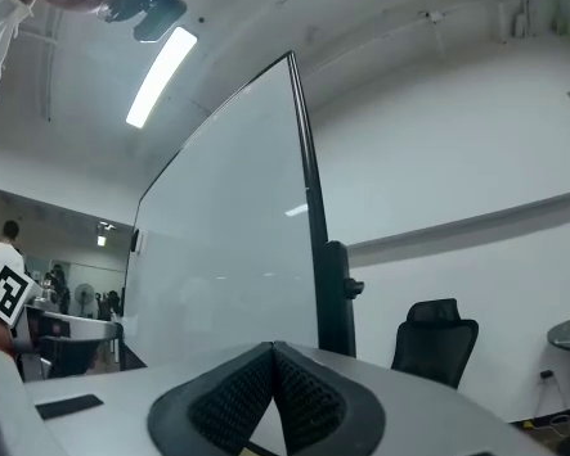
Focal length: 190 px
(1) Does this frame include the black office chair? (yes/no)
Solution: yes
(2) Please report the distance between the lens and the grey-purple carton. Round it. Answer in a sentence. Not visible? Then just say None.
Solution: None
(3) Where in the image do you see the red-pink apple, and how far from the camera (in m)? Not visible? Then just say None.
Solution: None
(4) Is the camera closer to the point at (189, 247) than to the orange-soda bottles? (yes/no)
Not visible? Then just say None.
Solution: None
(5) Would you say the point at (368, 154) or the point at (287, 215) is farther from the camera? Answer in a sentence.
Solution: The farther one is the point at (368, 154).
